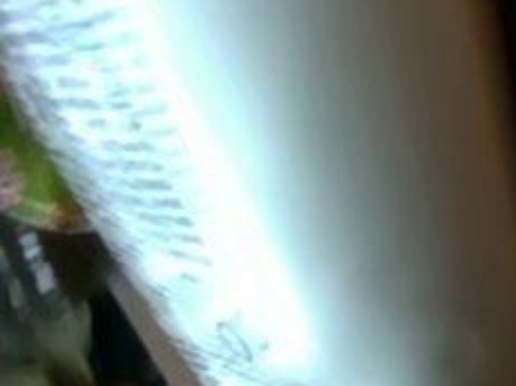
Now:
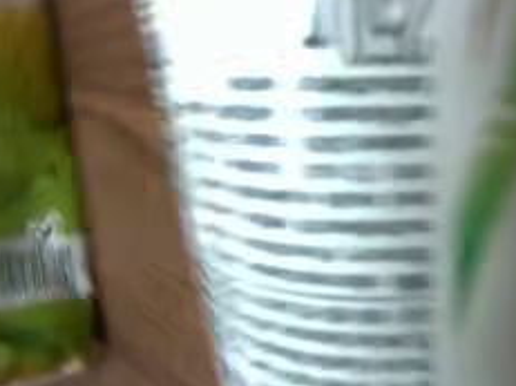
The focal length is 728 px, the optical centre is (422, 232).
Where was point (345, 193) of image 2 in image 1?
moved
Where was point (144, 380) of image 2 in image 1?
hidden
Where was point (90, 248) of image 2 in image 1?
hidden
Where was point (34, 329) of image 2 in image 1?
hidden
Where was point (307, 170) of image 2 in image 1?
moved
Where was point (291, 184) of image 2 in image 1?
moved
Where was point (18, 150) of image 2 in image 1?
out of view
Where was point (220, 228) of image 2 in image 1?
moved
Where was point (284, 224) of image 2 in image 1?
moved
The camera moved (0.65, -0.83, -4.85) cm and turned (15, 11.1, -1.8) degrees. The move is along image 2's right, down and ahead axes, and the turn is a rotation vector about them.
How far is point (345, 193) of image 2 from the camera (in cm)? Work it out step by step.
Match in image 1: it moved, so can't triangulate
Depth by eye ~ 5.5 cm
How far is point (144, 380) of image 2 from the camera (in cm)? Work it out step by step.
Match in image 1: hidden, so can't triangulate
Depth by eye ~ 21.1 cm
